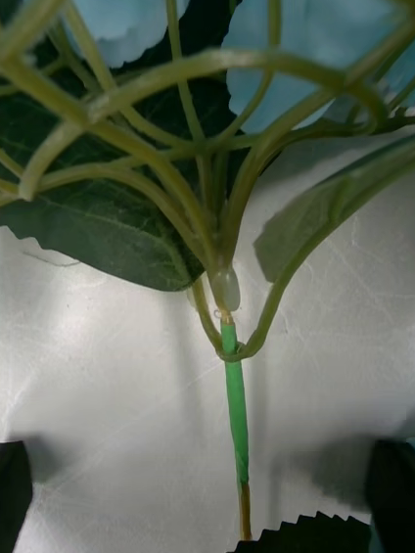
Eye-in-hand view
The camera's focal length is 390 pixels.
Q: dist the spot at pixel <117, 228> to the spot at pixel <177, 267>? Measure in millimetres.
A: 14 mm
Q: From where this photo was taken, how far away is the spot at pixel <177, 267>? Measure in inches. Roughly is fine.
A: 3 in
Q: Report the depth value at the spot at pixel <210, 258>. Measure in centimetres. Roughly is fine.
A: 7 cm
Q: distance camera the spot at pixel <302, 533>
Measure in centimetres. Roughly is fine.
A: 11 cm
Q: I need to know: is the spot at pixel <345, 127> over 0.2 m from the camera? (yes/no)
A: No
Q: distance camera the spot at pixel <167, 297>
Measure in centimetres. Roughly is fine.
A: 9 cm
